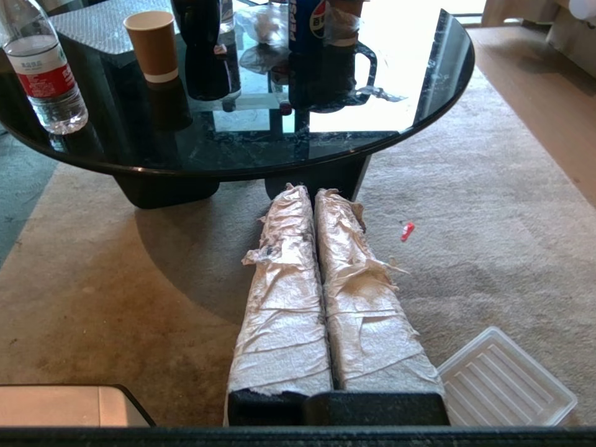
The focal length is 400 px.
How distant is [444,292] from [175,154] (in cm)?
68.4

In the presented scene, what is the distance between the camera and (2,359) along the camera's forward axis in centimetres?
79.9

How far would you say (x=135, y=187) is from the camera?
1027 mm

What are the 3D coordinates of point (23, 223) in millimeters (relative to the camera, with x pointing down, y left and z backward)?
(1, 764, -1067)

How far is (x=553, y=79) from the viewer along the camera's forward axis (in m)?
1.646

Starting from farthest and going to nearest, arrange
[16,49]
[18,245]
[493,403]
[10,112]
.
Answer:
[18,245], [493,403], [10,112], [16,49]

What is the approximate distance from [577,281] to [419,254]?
359 millimetres

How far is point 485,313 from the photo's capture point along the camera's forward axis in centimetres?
89.7

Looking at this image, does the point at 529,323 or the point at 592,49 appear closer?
the point at 529,323

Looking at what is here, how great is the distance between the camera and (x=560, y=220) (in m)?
1.099

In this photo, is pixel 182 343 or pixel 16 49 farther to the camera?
pixel 182 343

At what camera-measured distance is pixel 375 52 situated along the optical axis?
0.789m

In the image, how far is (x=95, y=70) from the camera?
0.725 meters

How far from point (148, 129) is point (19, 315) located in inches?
23.78

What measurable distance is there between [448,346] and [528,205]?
21.13 inches

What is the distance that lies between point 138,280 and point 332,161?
2.038ft

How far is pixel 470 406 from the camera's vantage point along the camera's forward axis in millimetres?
757

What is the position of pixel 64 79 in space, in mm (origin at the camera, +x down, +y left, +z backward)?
(-202, 327, -543)

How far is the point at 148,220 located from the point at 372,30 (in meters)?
0.732

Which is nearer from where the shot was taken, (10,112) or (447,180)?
(10,112)

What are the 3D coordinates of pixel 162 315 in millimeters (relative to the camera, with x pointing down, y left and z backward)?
(206, 305, -879)

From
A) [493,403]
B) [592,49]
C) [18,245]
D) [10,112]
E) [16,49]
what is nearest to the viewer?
[16,49]

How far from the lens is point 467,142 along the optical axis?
1.339 meters
